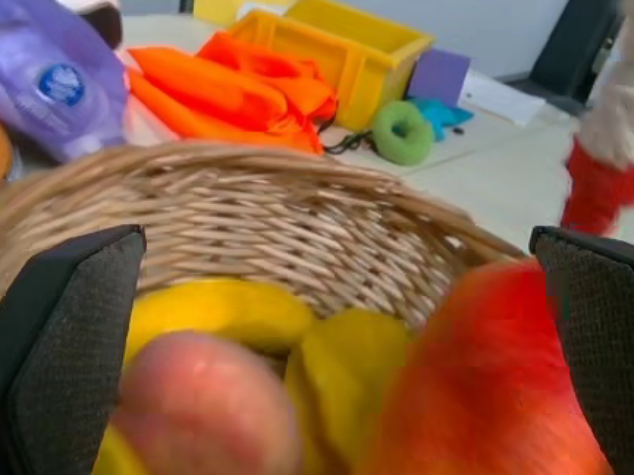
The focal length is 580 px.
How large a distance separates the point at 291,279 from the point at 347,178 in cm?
5.6

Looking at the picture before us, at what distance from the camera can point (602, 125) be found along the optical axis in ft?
0.494

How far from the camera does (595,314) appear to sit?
87 mm

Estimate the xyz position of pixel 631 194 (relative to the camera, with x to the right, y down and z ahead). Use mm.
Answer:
(84, -12, 158)

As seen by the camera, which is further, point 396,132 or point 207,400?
point 396,132

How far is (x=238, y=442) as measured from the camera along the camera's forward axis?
16.2cm

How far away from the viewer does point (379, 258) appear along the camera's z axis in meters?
0.236

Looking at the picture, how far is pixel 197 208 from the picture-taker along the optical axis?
0.758 ft

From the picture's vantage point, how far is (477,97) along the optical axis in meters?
0.671

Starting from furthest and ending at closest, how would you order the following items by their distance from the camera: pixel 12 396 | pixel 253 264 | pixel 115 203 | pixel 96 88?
1. pixel 96 88
2. pixel 253 264
3. pixel 115 203
4. pixel 12 396

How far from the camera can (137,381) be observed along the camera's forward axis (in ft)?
0.538

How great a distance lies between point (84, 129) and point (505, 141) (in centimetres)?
41.0

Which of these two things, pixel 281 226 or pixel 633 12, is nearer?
pixel 633 12

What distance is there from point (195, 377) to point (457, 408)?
0.234ft

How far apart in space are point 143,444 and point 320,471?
5.2 cm

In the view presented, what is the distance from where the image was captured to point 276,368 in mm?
213

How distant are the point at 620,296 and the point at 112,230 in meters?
0.078

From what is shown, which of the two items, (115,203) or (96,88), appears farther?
(96,88)

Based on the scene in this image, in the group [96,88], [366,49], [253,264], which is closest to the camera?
[253,264]

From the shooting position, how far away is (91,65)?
13.28 inches

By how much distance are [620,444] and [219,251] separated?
0.608 feet

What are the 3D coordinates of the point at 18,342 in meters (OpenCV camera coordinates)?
(-0.033, 0.012, 0.063)

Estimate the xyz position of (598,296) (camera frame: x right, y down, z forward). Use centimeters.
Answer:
(4.0, 0.9, 8.6)
